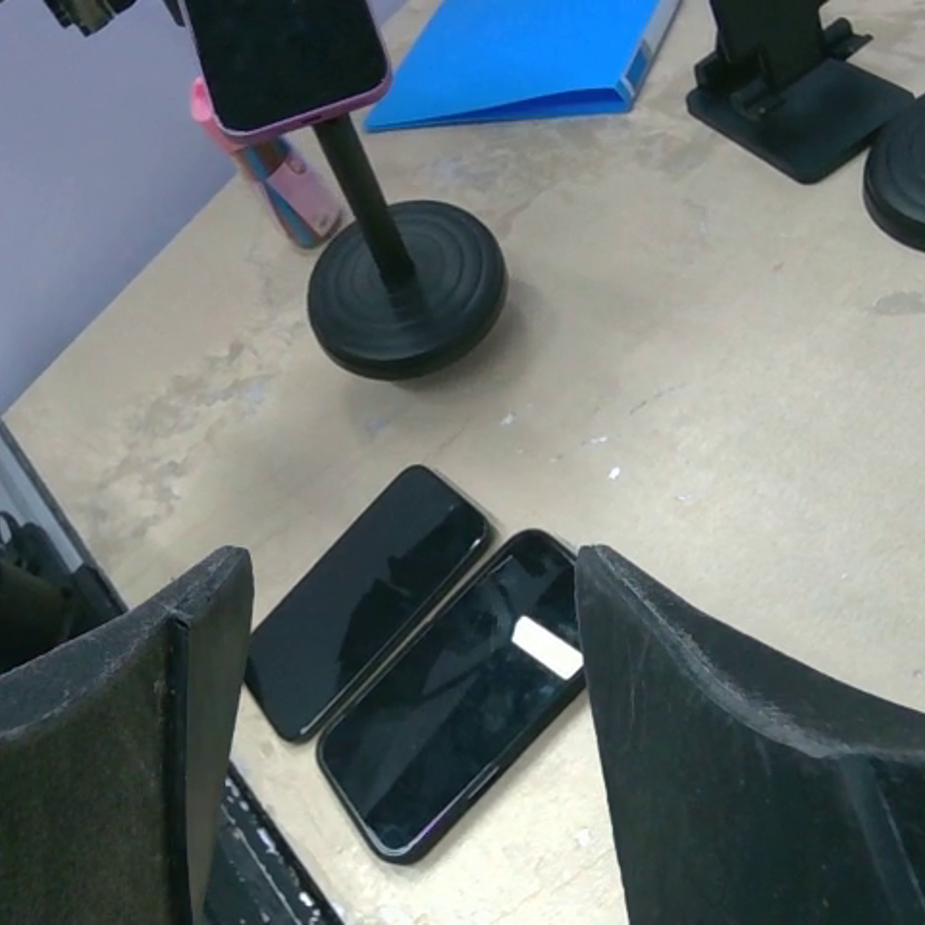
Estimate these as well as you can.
Question: Which side of the purple-edged phone would you tap to send it away from the middle of the picture, left or right?
Answer: right

Question: Suppose the purple-edged phone gets bumped rightward in the photo. Does that move it toward the centre?
Answer: yes

